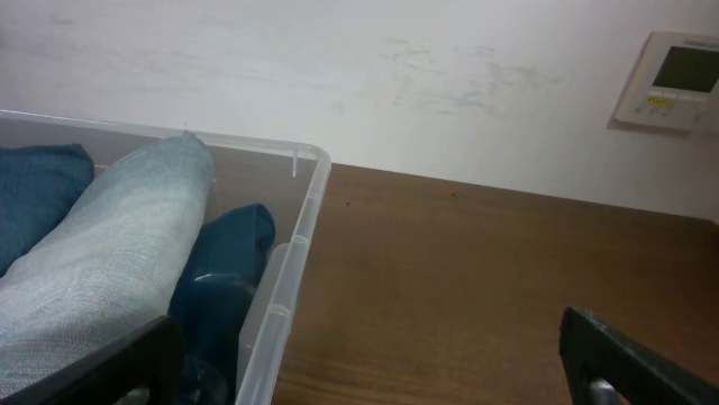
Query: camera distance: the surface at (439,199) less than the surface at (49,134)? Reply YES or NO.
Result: NO
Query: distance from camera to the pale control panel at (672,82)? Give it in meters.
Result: approx. 0.506 metres
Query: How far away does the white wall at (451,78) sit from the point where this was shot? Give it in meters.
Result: approx. 0.554 metres
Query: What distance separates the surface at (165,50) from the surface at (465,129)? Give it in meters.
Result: approx. 0.499 metres
